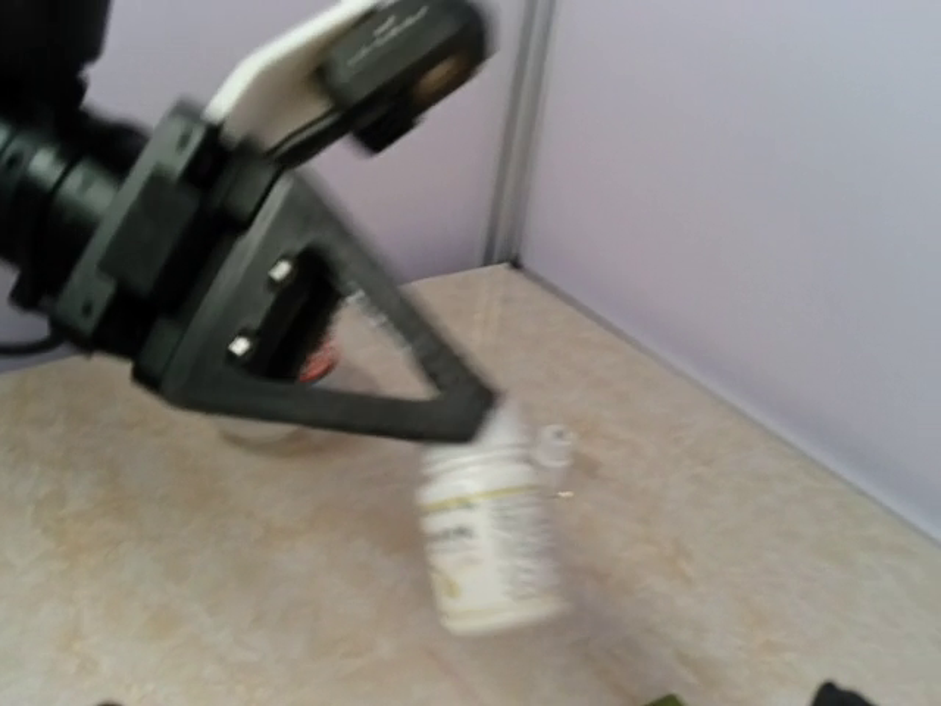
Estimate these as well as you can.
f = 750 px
How wide does the white bottle located at [481, 499] measure, in m? Use a full sentence.
The white bottle located at [481, 499] has a width of 0.033 meters.
how far away is the white bottle located at [481, 499] from the camera in this shot
Use m. Use a full sentence.
The white bottle located at [481, 499] is at a depth of 0.186 meters.
From end to end, how long is the white bottle located at [481, 499], in m? Use a full sentence.
In the real world, the longest dimension of the white bottle located at [481, 499] is about 0.048 meters.
